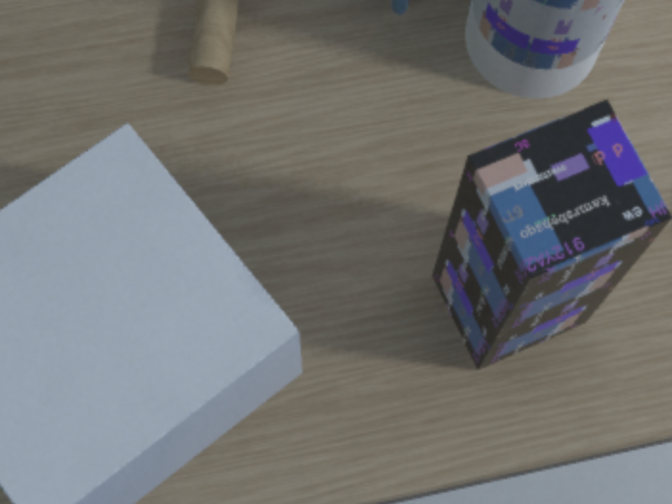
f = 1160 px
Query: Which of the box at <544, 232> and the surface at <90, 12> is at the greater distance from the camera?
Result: The surface at <90, 12> sits farther back.
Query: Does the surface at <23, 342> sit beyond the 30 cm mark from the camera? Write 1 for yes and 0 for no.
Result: 1
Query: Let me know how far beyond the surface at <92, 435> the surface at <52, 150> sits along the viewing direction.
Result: It's 15.3 cm deeper.
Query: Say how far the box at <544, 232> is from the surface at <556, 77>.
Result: Straight line: 22.6 cm.
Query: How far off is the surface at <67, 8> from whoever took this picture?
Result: About 75.7 cm from the camera.
